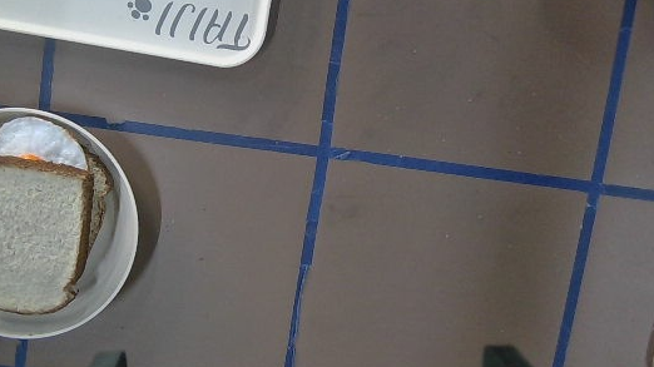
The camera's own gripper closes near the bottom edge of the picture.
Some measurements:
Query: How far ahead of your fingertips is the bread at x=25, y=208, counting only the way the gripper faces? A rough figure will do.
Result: About 12 inches.
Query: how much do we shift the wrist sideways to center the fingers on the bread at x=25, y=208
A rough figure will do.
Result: Left 8 inches.
